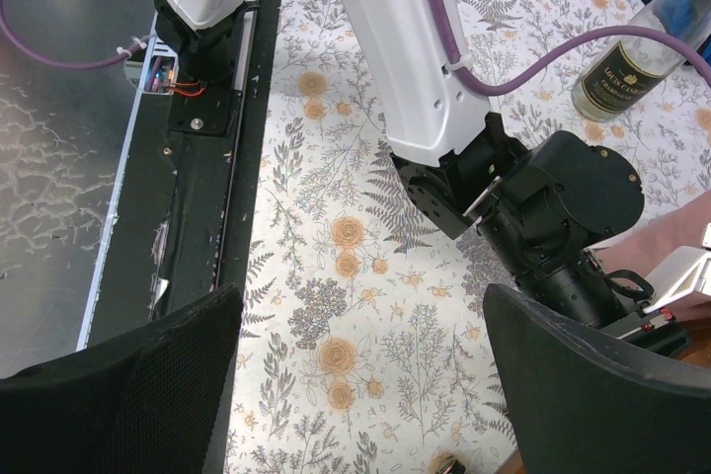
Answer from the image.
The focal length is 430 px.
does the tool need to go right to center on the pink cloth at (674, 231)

Yes.

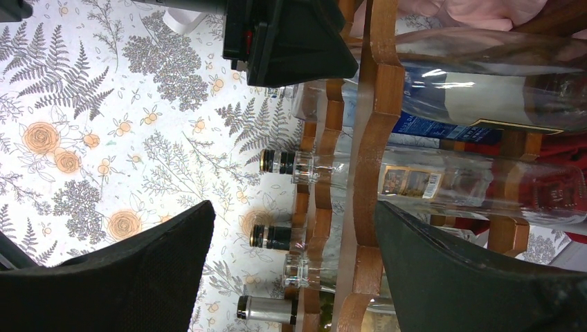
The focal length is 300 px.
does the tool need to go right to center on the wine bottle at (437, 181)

Yes.

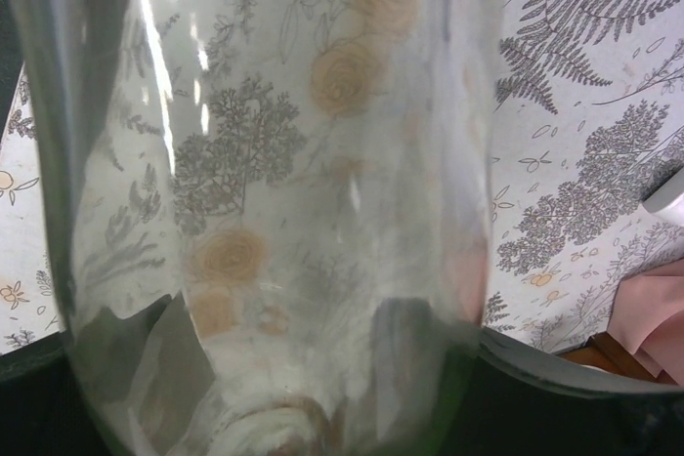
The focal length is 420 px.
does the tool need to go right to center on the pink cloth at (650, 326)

Yes.

